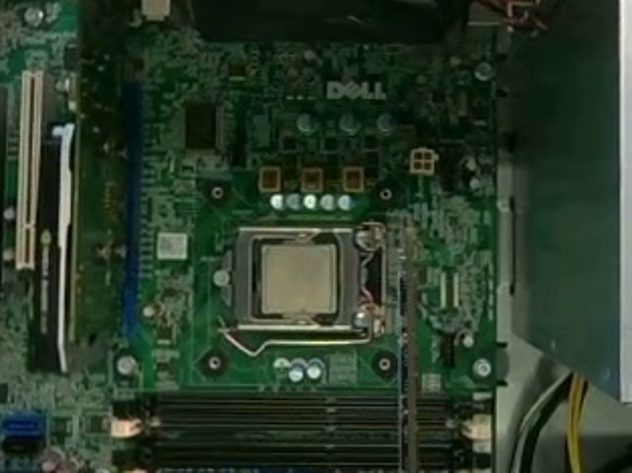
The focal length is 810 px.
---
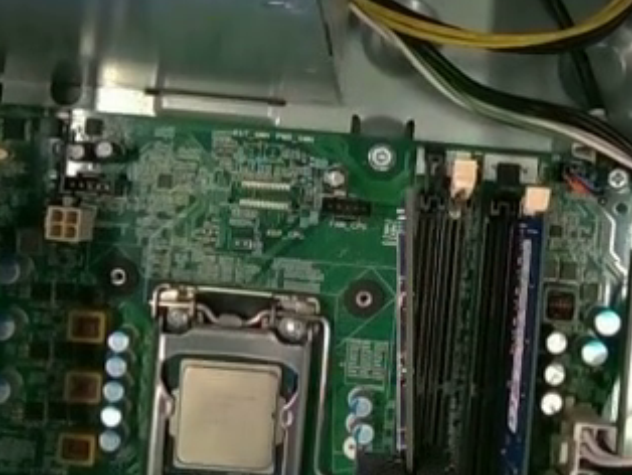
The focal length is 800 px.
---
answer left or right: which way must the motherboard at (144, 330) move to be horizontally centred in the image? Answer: Right
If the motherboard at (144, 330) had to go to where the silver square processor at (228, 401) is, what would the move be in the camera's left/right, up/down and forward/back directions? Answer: 1.0 in to the right, then 0.8 in down, then 0.2 in back
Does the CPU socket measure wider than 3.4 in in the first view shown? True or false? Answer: False
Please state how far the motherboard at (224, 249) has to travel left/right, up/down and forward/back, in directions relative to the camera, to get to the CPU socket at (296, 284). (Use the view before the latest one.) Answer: 1.2 in to the right, then 0.6 in down, then 0.2 in back
